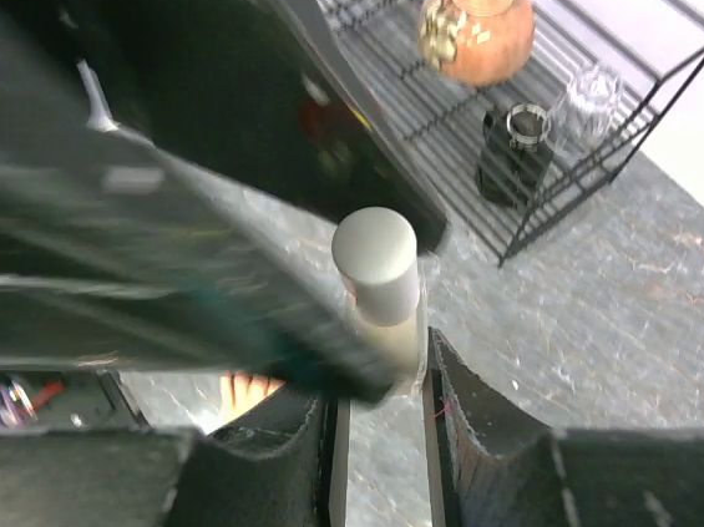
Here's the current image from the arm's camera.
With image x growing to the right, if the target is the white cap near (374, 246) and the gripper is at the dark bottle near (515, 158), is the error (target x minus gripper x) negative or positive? Negative.
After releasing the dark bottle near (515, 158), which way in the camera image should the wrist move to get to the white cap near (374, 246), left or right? Left.
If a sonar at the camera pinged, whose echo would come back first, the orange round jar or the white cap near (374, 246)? The white cap.
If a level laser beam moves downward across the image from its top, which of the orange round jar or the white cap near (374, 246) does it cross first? The orange round jar.
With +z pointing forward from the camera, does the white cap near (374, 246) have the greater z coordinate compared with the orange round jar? No.
